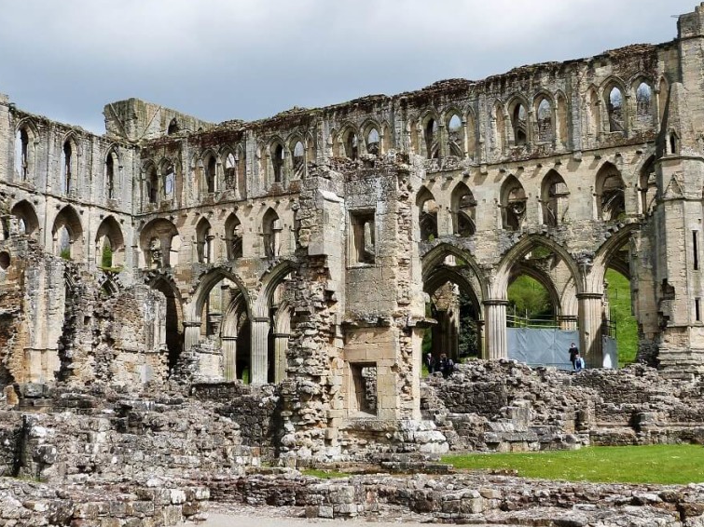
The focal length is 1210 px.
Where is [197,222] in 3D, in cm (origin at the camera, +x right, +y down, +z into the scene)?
(-666, -179, 5182)

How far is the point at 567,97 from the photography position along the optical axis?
144 feet

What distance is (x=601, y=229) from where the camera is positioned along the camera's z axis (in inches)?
1685

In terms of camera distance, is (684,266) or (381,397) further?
(684,266)

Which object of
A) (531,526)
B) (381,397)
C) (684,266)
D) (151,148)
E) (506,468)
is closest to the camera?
(531,526)

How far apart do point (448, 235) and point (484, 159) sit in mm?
3154

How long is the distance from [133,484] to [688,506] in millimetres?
6882

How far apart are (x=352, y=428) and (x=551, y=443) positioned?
16.7ft

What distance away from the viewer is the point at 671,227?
38.8m

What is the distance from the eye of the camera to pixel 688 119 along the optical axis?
4071 cm

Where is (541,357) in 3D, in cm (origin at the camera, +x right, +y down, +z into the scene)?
(662, 328, 4238)

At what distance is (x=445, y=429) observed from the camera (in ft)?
84.8

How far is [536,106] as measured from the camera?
44.5 m

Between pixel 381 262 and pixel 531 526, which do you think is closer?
pixel 531 526

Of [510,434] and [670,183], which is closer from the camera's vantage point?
[510,434]

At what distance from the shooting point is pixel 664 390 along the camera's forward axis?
32.6 metres

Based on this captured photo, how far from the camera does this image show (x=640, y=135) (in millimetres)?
42604

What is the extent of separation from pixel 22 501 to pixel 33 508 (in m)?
0.29

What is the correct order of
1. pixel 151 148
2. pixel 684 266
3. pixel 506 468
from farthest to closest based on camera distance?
1. pixel 151 148
2. pixel 684 266
3. pixel 506 468

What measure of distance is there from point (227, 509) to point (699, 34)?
30.9 meters

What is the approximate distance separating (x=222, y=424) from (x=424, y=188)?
24780 mm

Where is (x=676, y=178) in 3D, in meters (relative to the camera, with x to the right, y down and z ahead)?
(10.51, -2.77, 39.23)

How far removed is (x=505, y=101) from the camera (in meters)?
45.1
